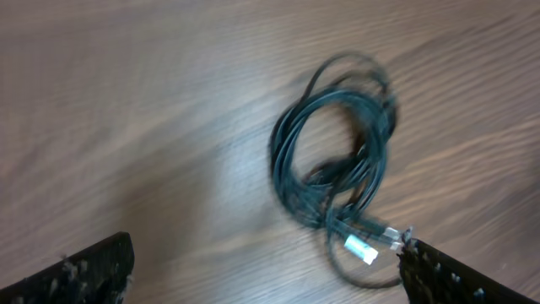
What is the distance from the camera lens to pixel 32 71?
0.211 m

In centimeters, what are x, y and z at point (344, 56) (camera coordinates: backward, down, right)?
(-27.0, -9.5, 7.3)

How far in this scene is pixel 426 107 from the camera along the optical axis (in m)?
0.287

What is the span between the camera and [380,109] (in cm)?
23.9

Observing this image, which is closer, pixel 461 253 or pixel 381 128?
pixel 381 128

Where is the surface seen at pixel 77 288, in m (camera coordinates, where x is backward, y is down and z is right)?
(-0.069, 0.034, -0.049)

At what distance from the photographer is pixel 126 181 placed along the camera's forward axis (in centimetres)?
22.1

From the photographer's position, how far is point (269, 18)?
10.05 inches

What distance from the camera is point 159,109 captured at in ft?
0.755

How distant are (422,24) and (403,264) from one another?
11.38 inches

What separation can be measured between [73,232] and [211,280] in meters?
0.115

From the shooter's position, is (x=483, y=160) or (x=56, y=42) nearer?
(x=56, y=42)

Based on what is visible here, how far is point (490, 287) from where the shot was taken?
62 millimetres

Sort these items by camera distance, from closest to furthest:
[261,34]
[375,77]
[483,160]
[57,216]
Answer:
[57,216]
[261,34]
[375,77]
[483,160]

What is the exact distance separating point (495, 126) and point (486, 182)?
0.065 m

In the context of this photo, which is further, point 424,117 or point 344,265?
point 424,117

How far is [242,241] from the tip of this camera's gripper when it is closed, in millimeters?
152

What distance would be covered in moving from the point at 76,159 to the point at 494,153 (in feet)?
1.358

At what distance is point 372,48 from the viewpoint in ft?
0.909

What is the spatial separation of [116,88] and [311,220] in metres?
0.202

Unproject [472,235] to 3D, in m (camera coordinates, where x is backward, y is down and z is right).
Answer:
(-0.291, 0.088, 0.216)

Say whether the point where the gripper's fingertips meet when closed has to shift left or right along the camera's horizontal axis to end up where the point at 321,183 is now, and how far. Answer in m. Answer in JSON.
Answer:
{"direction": "right", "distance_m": 0.046}

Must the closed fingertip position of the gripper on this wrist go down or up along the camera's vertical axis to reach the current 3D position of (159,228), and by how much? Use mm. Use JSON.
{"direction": "down", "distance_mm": 29}

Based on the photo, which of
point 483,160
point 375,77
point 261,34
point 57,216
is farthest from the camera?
point 483,160

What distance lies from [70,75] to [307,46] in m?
0.204

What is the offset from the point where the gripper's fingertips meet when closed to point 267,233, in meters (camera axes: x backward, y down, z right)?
(-0.148, 0.038, -0.003)

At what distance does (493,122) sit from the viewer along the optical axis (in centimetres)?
30.5
